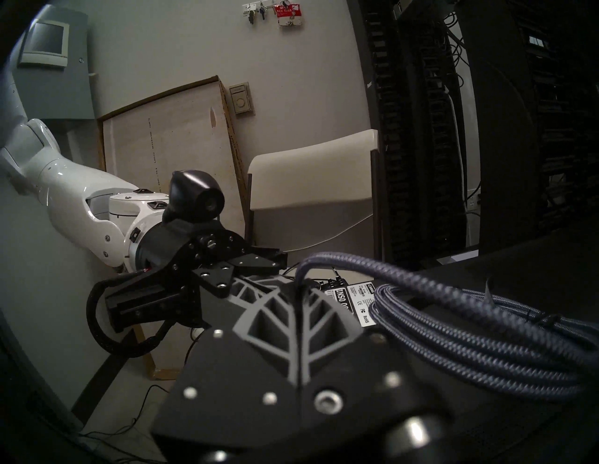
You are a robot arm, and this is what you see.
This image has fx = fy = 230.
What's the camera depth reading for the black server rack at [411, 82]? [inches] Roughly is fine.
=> 31 inches.
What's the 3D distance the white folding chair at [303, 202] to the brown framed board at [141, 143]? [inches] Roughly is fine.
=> 30 inches.
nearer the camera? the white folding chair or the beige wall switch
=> The white folding chair.
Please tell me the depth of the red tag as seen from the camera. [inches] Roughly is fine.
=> 32 inches.
